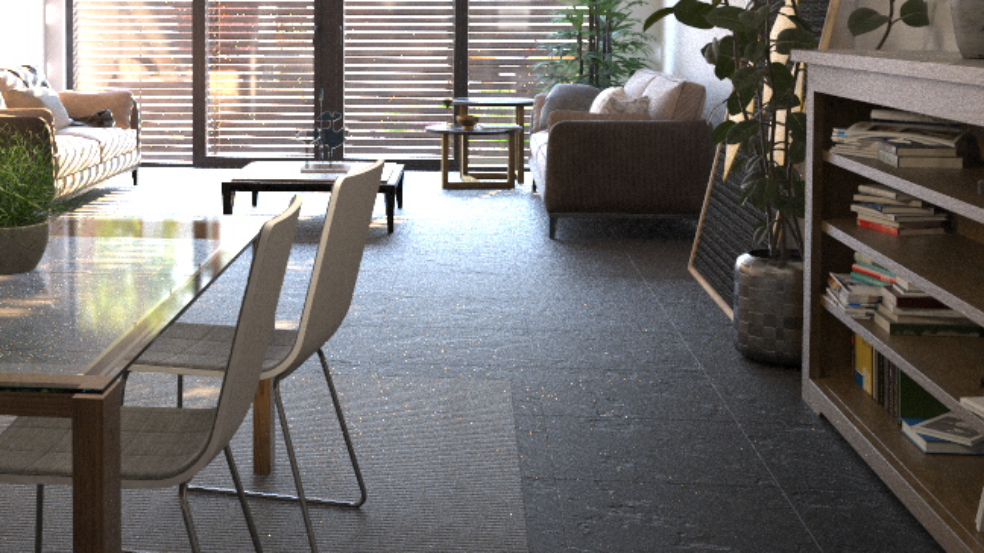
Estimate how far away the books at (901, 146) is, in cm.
419.6
